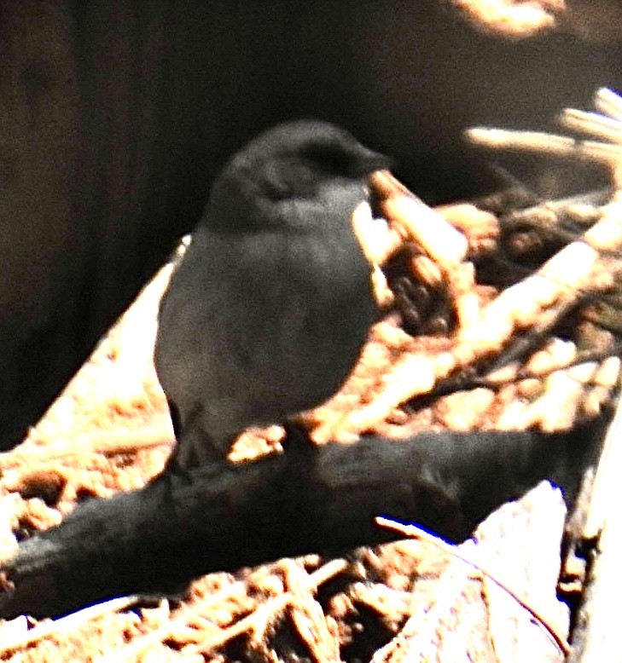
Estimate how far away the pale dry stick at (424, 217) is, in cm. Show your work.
Edges: (370, 180), (464, 260)
Actual size ≈ 3.0 cm
Size in pixels = √((464 - 370)² + (260 - 180)²) = 123 px
Focal length ≈ 12300 px
Distance from the camera = focal length · actual size / size in pixels = 12300 · 3.0 / 123 = 300.0 cm
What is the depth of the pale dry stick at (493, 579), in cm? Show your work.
Edges: (381, 516), (569, 648)
Actual size ≈ 5.2 cm
Size in pixels = √((569 - 381)² + (648 - 516)²) = 230 px
Distance from the camera = focal length · actual size / size in pixels = 12300 · 5.2 / 230 = 278.1 cm
